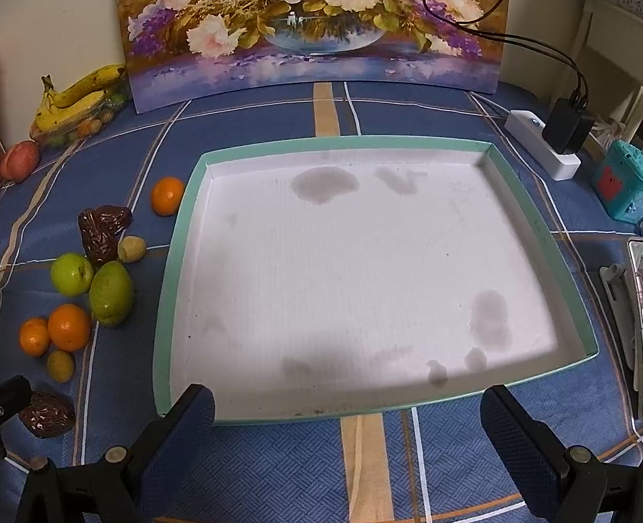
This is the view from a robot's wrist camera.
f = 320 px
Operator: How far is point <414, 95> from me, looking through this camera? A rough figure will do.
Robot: It's roughly 39 cm from the lens.
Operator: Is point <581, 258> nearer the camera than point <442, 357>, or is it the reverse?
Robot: That's point <442, 357>.
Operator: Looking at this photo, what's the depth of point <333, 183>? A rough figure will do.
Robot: Maybe 28 cm.
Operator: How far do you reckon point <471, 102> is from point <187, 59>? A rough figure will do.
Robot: Looks like 43 cm.
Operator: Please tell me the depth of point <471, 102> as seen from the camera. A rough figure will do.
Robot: Approximately 40 cm.
